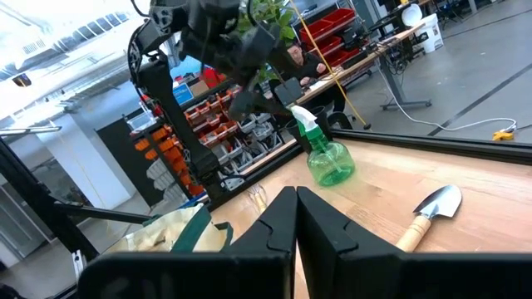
Prompt: Give me the in-plane correction for aiming the gripper at the wooden handle at (411, 239). [m] Use signs: + is right and down.
Response: [+0.150, +0.140]

Prompt: how much to move the arm left or right and up or down so it lines up with the wooden-handled trowel
[m] Positive means right and down.
Response: [+0.204, +0.120]

Prompt: Find the distance between the wooden handle at (411, 239) and the camera. [m]
Response: 0.299

Prompt: Determine the axial distance between the fingertips and the wooden-handled trowel. [m]
Response: 0.192

